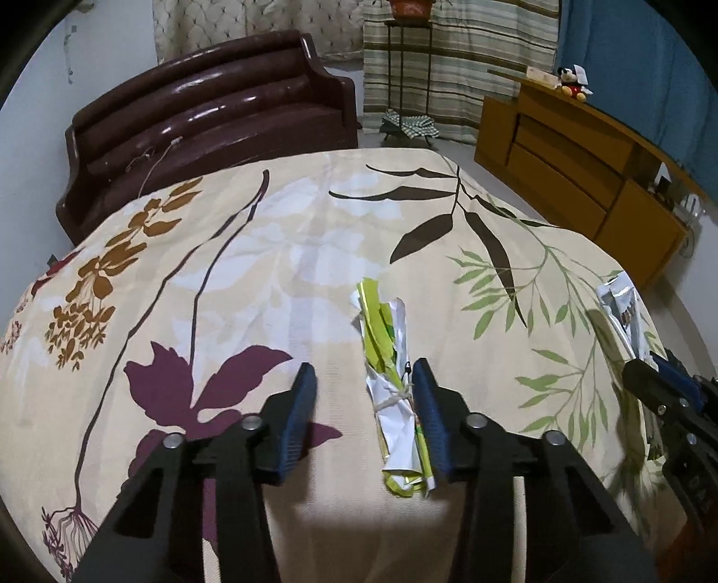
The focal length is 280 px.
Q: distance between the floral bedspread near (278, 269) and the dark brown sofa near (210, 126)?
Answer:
180.9 centimeters
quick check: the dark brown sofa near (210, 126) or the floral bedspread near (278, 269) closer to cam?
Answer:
The floral bedspread
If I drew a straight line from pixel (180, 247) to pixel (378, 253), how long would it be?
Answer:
16.4 centimeters
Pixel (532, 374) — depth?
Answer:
12.0 centimeters
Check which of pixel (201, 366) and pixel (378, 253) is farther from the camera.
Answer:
Pixel (378, 253)
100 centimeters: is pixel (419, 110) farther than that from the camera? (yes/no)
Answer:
Yes
